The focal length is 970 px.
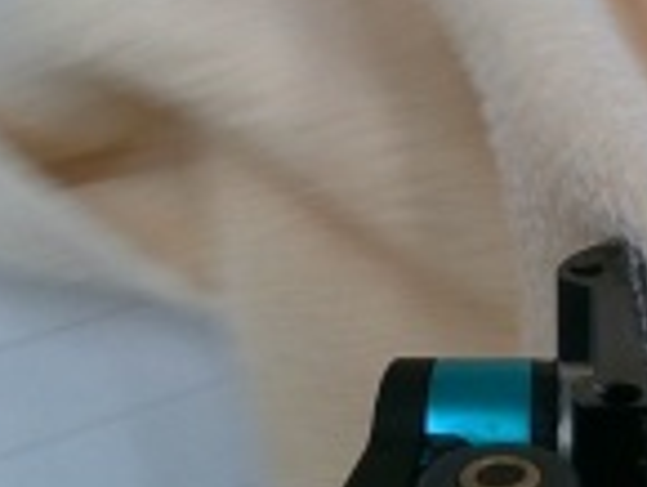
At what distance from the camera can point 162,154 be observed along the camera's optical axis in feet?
0.629

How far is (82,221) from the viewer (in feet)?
0.615

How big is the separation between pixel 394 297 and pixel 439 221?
0.015 meters

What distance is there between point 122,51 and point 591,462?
13.3cm

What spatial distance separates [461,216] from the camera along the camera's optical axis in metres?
0.166

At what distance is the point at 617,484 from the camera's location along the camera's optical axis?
7.6 cm

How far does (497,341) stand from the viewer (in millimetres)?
161

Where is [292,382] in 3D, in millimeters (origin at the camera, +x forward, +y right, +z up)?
(167, -5, -23)

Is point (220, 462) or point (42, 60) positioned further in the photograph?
point (42, 60)

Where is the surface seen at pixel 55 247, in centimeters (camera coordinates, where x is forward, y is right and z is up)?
(18.6, -4.5, -0.1)

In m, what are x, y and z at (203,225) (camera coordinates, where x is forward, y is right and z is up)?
(0.184, -0.020, 0.003)

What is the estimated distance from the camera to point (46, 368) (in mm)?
178

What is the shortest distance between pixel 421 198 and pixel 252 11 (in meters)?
0.048

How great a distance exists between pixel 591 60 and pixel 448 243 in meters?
0.042

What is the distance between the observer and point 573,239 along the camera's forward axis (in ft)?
0.436

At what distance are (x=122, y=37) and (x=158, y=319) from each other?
51 millimetres

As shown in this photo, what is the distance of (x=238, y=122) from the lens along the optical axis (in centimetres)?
18.0

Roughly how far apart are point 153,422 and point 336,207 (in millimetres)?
47

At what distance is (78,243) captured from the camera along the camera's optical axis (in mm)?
186
